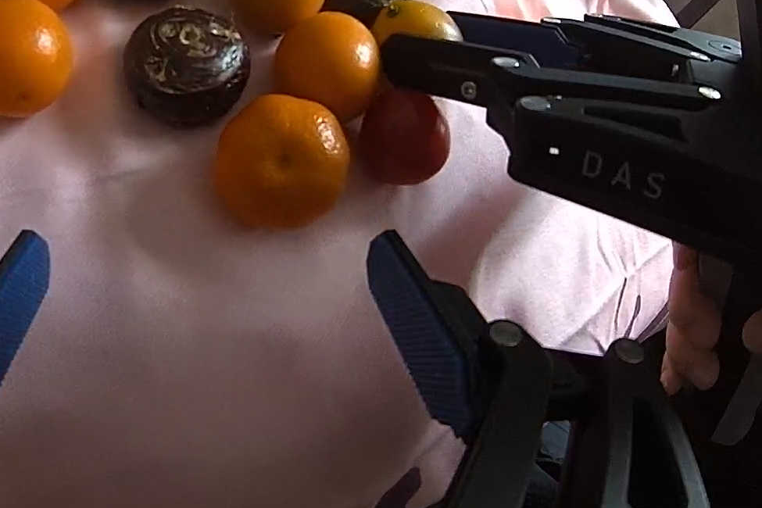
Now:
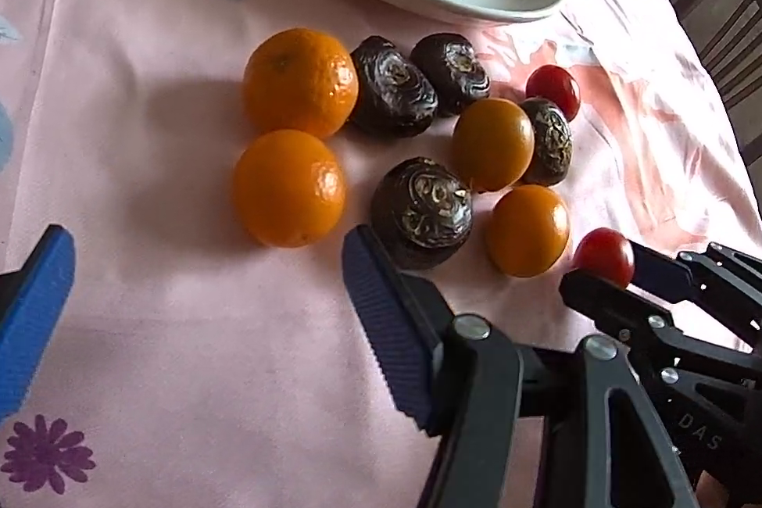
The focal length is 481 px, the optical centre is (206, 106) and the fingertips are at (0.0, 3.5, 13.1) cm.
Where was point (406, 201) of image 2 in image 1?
[147, 48]
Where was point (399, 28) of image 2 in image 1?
out of view
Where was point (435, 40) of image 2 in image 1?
out of view
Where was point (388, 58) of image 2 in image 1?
out of view
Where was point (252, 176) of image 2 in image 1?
out of view
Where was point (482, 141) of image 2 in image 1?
out of view
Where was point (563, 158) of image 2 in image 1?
out of view
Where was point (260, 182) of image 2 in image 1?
out of view
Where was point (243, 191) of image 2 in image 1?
out of view
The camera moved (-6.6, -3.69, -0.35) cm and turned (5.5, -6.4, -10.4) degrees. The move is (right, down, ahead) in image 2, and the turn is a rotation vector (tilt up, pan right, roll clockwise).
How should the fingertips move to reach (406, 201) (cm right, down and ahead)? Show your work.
Same point in image 1: (147, 48)
Lens distortion: too large to triangulate
Estimated depth ≈ 14.9 cm
Right of the camera ≈ 6.7 cm
Down from the camera ≈ 3.2 cm
From the fingertips = (right, down, depth) - fingertips = (6.7, 3.2, 14.9) - (0.0, 3.5, 13.1) = (6.7, -0.3, 1.8) cm
Would the fingertips close on that exact spot? no
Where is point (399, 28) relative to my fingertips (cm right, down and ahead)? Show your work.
Same point in image 1: out of view, so can't triangulate
Estimated depth ≈ 22.1 cm
Right of the camera ≈ 9.5 cm
Down from the camera ≈ -3.8 cm
From the fingertips = (right, down, depth) - fingertips = (9.5, -3.8, 22.1) - (0.0, 3.5, 13.1) = (9.5, -7.3, 9.0) cm
Would the fingertips close on that exact spot? no
